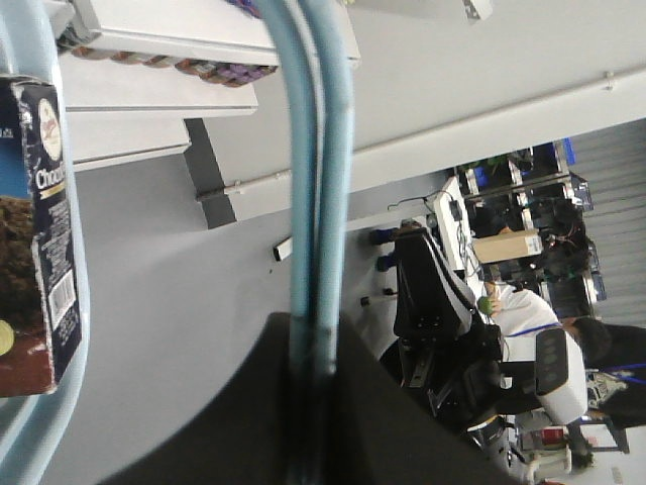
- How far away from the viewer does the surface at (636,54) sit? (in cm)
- 109.1 cm
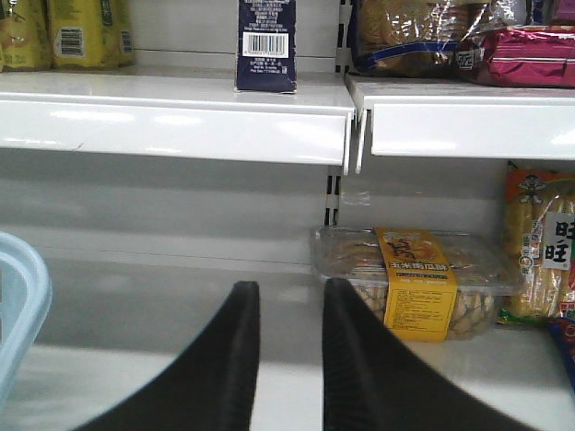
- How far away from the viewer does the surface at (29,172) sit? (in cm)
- 66.8 cm
